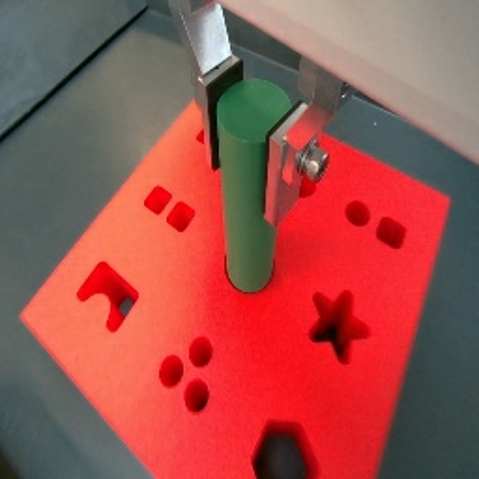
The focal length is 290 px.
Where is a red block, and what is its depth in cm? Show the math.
Location: (189, 369)
Edge pixels: (63, 258), (408, 352)
Size in pixels = √((408 - 63)² + (352 - 258)²) = 358 px
Real size ≈ 24.2 cm
Depth = focal length × real size / size in pixels = 290 × 24.2 / 358 = 19.6 cm
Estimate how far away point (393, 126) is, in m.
0.321
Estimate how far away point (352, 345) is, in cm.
17.8
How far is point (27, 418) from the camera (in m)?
0.221
